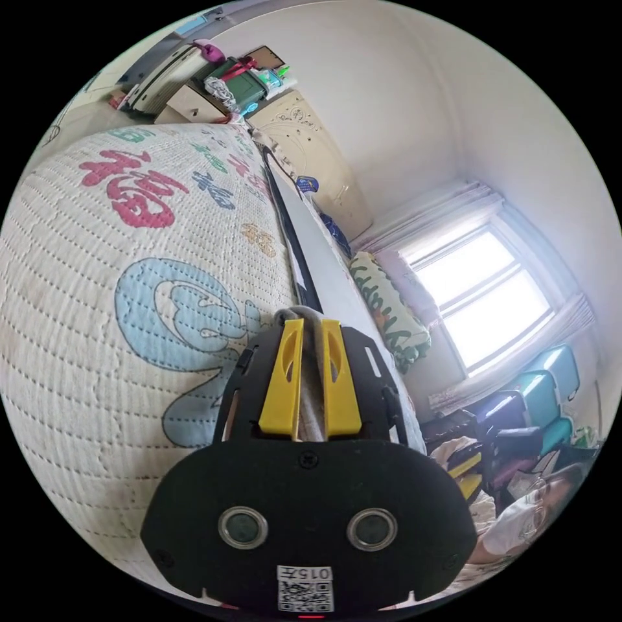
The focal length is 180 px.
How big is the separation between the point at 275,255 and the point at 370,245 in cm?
280.6

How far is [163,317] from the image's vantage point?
0.351 ft

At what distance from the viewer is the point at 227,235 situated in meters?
0.242

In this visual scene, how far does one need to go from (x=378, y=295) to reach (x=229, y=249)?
1654 mm

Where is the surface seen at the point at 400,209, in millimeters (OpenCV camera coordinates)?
(1500, -1902, 2677)

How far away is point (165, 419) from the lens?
0.256 feet

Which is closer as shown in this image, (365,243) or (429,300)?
(429,300)

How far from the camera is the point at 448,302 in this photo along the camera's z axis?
88.00 inches

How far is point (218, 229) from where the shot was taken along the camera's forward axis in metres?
0.227

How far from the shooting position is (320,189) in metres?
2.294

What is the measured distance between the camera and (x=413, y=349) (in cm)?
155.7

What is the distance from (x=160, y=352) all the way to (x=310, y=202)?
2578mm

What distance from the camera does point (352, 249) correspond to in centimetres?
297.6

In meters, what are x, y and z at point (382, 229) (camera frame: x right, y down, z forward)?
(1.130, -1.479, 2.720)

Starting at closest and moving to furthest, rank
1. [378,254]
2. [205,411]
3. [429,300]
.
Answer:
[205,411]
[429,300]
[378,254]

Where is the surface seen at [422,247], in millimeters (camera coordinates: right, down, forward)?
(1630, -1063, 2354)

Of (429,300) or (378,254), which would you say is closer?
(429,300)

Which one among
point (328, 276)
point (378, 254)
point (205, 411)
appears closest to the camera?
point (205, 411)

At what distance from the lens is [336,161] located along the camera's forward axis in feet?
6.525

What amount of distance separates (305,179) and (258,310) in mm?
2604

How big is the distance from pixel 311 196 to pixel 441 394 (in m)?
3.064

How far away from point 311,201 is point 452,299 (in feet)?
8.210

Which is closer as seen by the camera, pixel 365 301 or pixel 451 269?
pixel 365 301
